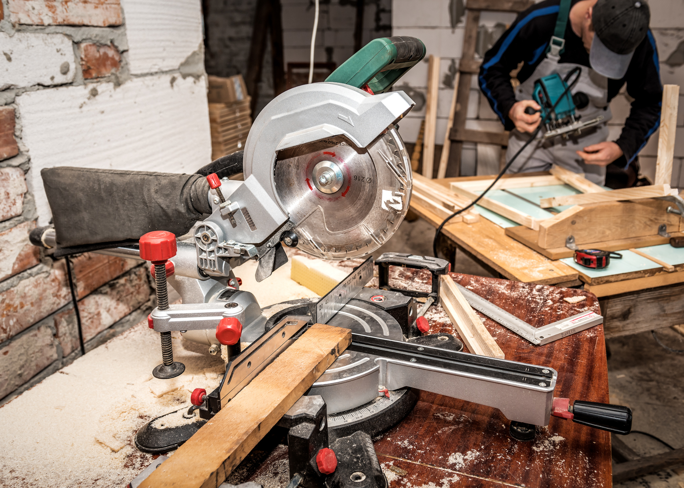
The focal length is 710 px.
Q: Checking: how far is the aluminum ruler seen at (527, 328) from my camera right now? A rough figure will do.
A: The depth of the aluminum ruler seen at (527, 328) is 103 centimeters.
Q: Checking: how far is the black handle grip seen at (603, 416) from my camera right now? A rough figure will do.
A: The depth of the black handle grip seen at (603, 416) is 78 centimeters.
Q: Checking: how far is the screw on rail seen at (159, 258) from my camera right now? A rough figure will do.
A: The depth of the screw on rail seen at (159, 258) is 78 centimeters.
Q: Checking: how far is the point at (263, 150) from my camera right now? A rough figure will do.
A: The depth of the point at (263, 150) is 83 centimeters.
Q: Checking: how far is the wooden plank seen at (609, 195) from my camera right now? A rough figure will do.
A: The depth of the wooden plank seen at (609, 195) is 134 centimeters.
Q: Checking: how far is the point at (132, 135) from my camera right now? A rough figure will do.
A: The depth of the point at (132, 135) is 123 centimeters.
